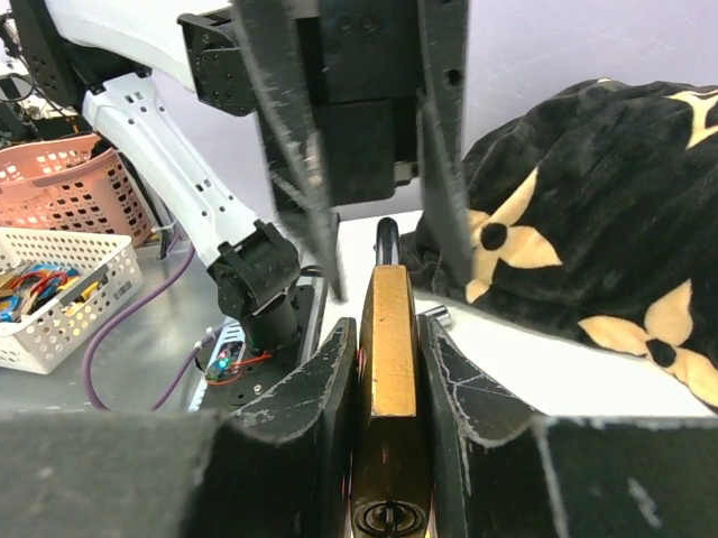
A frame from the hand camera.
1. distance from camera to the black blanket @ 708,202, in centimetres?
36.8 centimeters
2. How far away from the viewer does point 198,507 sit, in centimetres?
3.2 centimeters
3. From where this photo was taken, how far away is the brass padlock @ 388,370, in centimetres?
9.8 centimeters
4. Tell which is farther away: point 370,71 or point 116,95.
point 116,95
5. I need to know which is nearer the camera, point 580,371 or point 48,155.
point 580,371
6. Could you estimate how far point 127,346 is from the camera, in centimetres?
66.2 centimeters
7. What's the camera's distance to point 371,333, in centimetres?
10.9 centimeters
